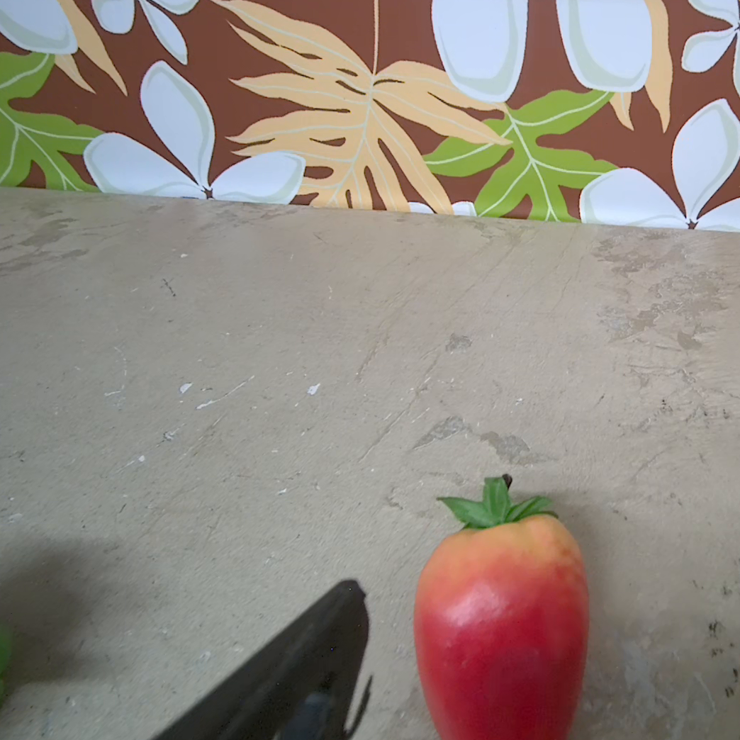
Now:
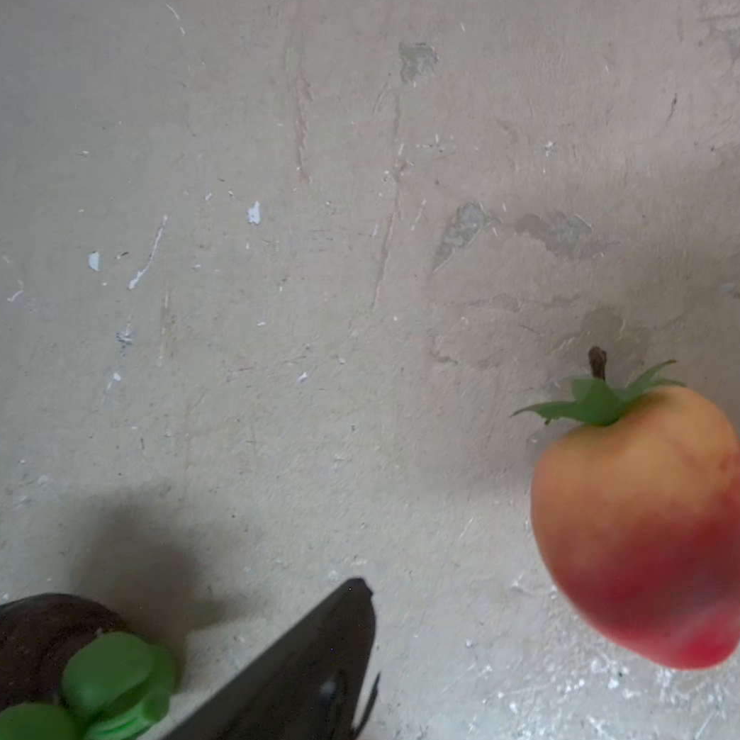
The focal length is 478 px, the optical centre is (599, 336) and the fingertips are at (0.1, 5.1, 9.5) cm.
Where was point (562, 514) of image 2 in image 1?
[440, 581]
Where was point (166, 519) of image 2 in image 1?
[93, 572]
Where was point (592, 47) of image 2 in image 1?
[562, 361]
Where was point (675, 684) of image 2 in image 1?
out of view
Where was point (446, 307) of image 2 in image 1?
[411, 472]
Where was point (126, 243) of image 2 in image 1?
[215, 383]
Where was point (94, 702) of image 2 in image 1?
out of view
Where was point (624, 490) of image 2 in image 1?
[494, 567]
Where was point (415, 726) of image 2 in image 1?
out of view
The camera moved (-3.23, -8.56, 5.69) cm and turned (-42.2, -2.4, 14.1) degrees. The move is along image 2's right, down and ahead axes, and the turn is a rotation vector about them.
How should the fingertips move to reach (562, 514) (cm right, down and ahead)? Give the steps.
Match in image 1: (440, 581)
Lens distortion: small
With the camera's turn undone = (440, 581) rotated by (42.2, 2.4, -14.1) degrees = (492, 236)
Shift in y = 236 - 514 = -278 px
Pixels from centre = 236 - 336 = -100 px
Depth = (focal length * move down - pixels from centre * move ahead) / shift = (478 * (-8.56) - (-100) * 5.69) / (-278) = (-4091.68 - (-569)) / (-278) = -3522.68 / (-278) = 12.7 cm
Right of the camera ≈ -1.0 cm
Down from the camera ≈ 4.4 cm
Offset = (right, down, depth) - fingertips = (-1.0, 4.4, 12.7) - (0.1, 5.1, 9.5) = (-1.1, -0.7, 3.2) cm
Between the fingers? no
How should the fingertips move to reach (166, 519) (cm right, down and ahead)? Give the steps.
Match in image 1: (93, 572)
Lens distortion: small
With the camera's turn undone = (93, 572) rotated by (42.2, 2.4, -14.1) degrees = (217, 297)
Shift in y = 297 - 519 = -222 px
Pixels from centre = 297 - 336 = -39 px
Depth = (focal length * move down - pixels from centre * move ahead) / shift = (478 * (-8.56) - (-39) * 5.69) / (-222) = (-4091.68 - (-221.91)) / (-222) = -3869.77 / (-222) = 17.4 cm
Right of the camera ≈ -15.8 cm
Down from the camera ≈ 6.2 cm
Offset = (right, down, depth) - fingertips = (-15.8, 6.2, 17.4) - (0.1, 5.1, 9.5) = (-15.9, 1.1, 7.9) cm
Between the fingers? no
